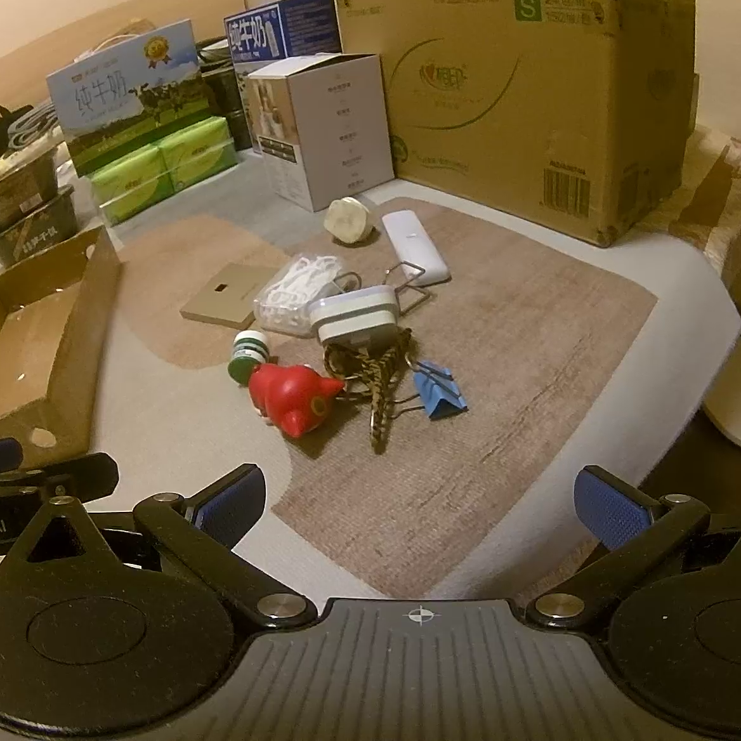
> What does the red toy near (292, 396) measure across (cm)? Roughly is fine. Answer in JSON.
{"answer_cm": 4}
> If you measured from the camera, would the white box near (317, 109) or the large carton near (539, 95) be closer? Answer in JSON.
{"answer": "large carton"}
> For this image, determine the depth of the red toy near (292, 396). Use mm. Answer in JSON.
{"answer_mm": 296}
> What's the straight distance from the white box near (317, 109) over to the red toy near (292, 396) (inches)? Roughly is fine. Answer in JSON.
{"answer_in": 15}
